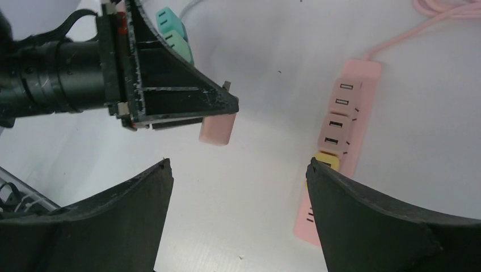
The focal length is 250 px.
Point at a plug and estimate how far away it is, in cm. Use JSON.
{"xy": [333, 143], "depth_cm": 24.1}
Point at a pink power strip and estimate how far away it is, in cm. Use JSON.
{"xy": [361, 71], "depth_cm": 30.0}
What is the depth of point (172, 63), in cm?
20.0
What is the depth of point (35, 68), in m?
0.178
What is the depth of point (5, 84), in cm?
17.4
